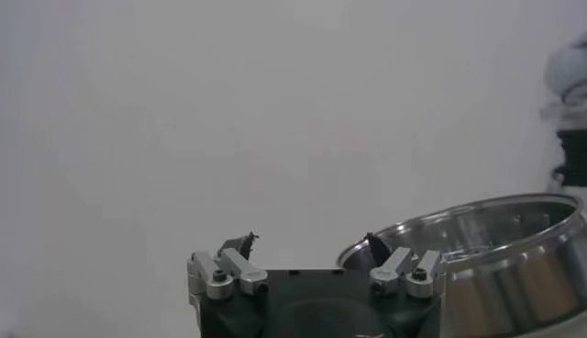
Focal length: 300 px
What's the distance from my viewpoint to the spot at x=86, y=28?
25.5 inches
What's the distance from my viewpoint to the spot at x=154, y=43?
26.4 inches
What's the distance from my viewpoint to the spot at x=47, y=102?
25.0 inches
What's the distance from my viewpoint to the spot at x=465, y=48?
30.1 inches
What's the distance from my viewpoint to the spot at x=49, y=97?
25.1 inches
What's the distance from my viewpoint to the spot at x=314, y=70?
28.4 inches
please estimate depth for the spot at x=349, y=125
28.3 inches
